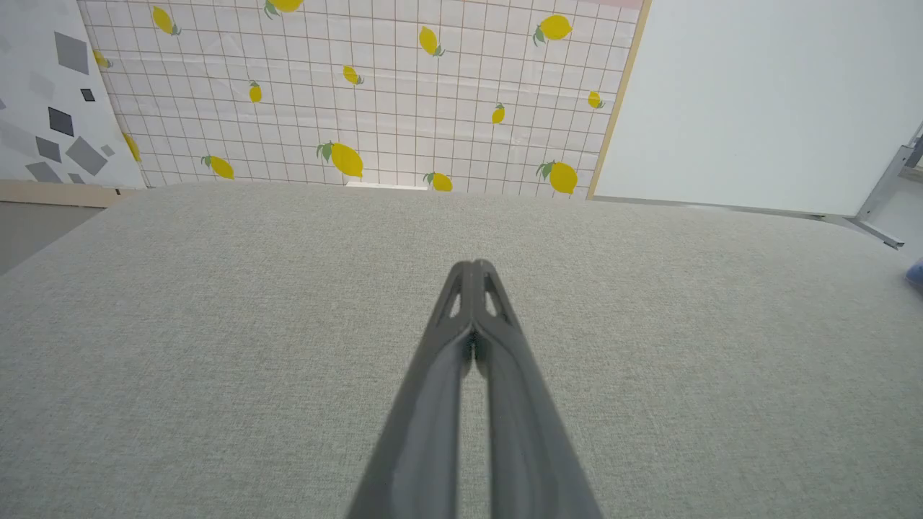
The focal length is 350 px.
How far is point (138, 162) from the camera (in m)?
0.937
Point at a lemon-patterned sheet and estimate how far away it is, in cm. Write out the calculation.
Location: (447, 96)
Edges: (111, 99), (614, 99)
Size in pixels = 614 - 111 = 503 px
True size ~ 125.8 cm
Depth = focal length * true size / size in pixels = 350 * 125.8 / 503 = 87.5 cm
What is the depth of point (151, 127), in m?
0.884
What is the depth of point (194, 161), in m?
0.942
